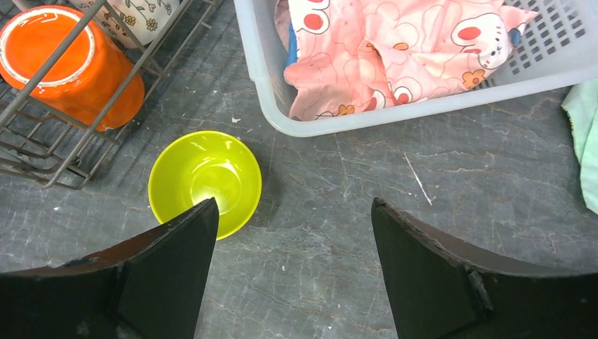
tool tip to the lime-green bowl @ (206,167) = 225 millimeters
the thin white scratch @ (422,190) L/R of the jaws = Right
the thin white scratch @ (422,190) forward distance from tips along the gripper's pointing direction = 129 millimeters
